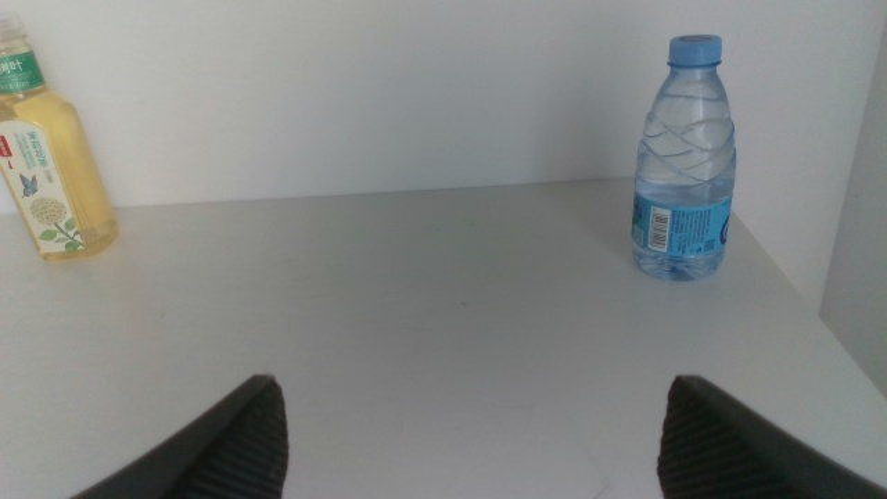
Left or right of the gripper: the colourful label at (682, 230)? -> right
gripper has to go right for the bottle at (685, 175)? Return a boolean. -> true
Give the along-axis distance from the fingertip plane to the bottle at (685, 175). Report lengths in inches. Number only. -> 11.9
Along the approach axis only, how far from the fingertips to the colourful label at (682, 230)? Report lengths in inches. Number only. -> 11.8
